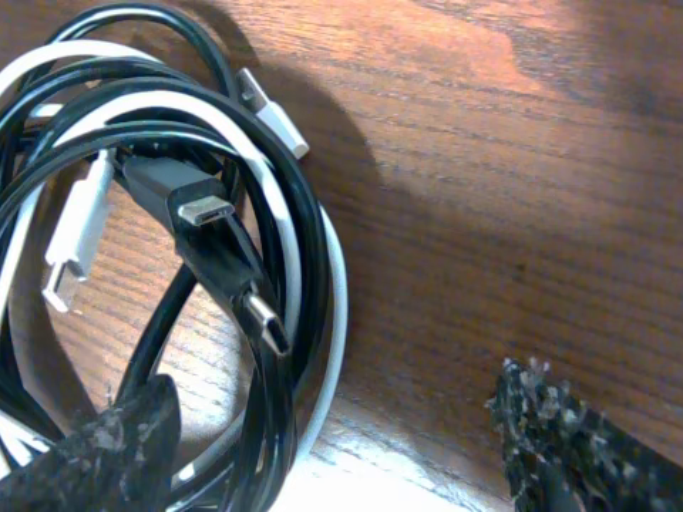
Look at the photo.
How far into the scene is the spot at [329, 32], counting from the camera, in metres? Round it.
0.11 m.
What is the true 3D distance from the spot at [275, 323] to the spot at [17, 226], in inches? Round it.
3 in.
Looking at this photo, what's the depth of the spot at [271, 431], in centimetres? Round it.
9 cm.
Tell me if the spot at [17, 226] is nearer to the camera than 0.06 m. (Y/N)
N.
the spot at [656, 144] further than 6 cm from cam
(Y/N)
Y.
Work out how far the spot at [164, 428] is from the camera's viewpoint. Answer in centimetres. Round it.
9 cm.
